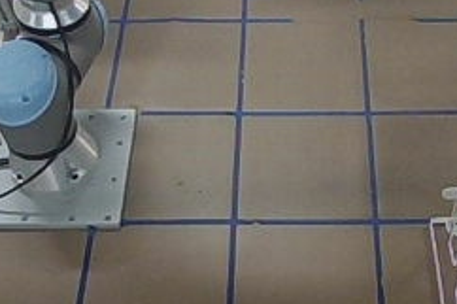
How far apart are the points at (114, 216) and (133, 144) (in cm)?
15.4
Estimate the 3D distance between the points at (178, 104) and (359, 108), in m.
0.343
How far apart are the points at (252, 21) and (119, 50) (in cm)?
27.2
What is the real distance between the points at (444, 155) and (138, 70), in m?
0.612
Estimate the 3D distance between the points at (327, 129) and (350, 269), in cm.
29.4
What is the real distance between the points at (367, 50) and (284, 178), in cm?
35.3
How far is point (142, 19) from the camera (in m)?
1.425
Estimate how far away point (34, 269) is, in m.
1.141
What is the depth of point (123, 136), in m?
1.257
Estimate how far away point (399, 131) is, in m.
1.275
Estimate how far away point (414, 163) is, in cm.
124.2
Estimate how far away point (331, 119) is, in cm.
129.2
